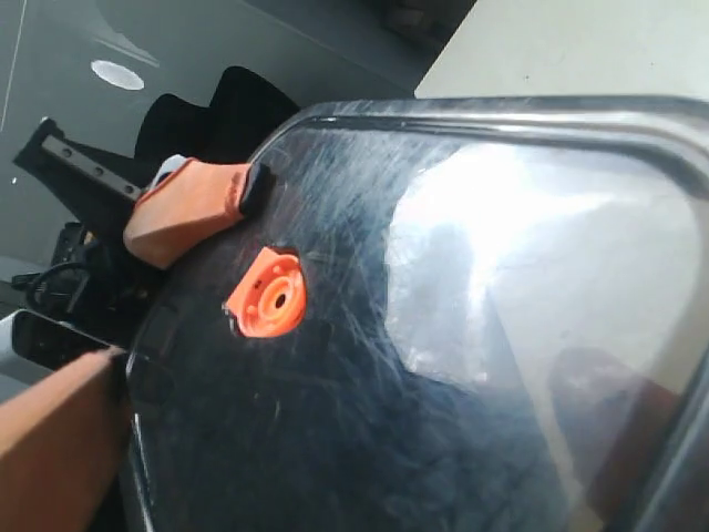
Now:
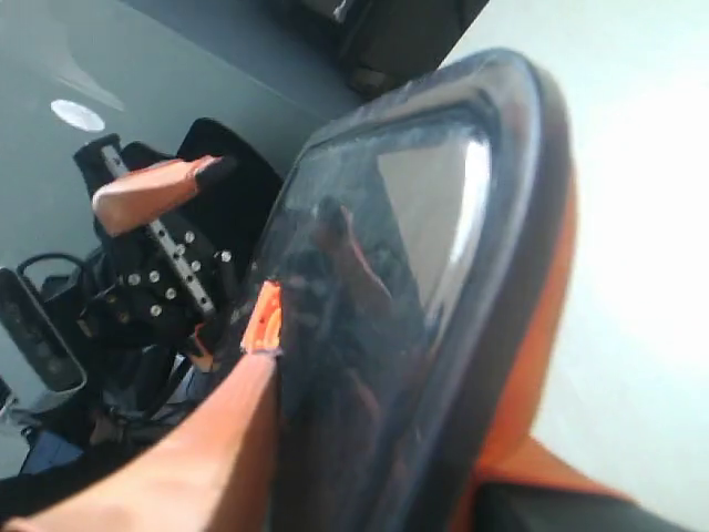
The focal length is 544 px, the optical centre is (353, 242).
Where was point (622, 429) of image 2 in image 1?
out of view
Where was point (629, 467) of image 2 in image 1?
out of view
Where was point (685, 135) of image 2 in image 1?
out of view
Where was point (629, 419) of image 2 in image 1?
out of view
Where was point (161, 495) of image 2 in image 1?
on the gripper
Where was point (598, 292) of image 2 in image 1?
out of view
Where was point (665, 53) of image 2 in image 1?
out of view
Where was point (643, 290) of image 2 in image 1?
out of view
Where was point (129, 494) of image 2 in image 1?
on the gripper
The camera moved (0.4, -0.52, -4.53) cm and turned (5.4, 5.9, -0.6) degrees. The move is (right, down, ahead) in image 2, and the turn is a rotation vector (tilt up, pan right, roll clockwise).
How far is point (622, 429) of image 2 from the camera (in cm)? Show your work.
Match in image 1: out of view, so can't triangulate
Estimated depth ≈ 33.5 cm
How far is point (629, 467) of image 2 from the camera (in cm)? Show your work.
Match in image 1: out of view, so can't triangulate
Estimated depth ≈ 32.2 cm
